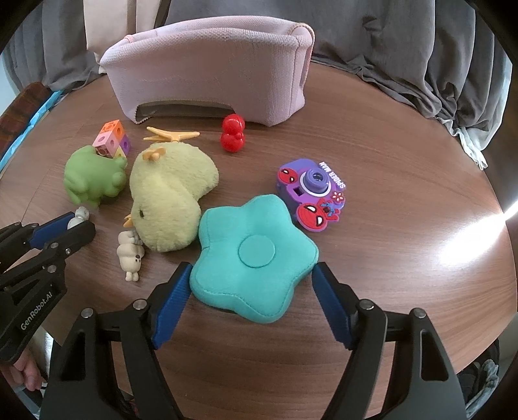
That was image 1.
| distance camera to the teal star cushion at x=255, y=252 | 109 millimetres |
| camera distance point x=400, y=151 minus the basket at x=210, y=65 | 72 millimetres |
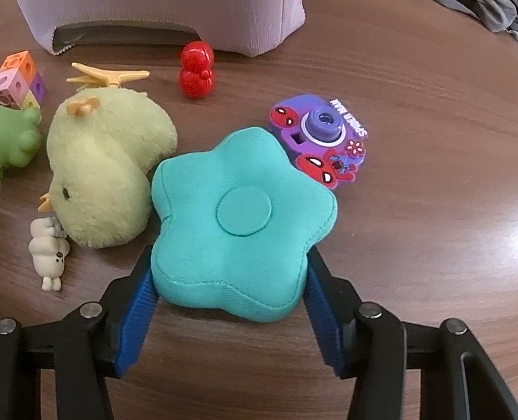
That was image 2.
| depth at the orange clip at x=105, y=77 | 131 millimetres |
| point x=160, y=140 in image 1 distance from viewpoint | 137 millimetres |
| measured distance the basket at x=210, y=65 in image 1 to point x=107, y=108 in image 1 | 253 millimetres |
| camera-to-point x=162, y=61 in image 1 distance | 131 millimetres |
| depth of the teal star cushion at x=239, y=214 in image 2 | 111 millimetres |
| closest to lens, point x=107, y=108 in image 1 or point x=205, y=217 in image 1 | point x=205, y=217 in image 1 |
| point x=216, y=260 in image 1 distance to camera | 106 millimetres |
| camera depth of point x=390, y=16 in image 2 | 265 millimetres |
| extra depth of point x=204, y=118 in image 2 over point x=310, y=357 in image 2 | 50 millimetres |
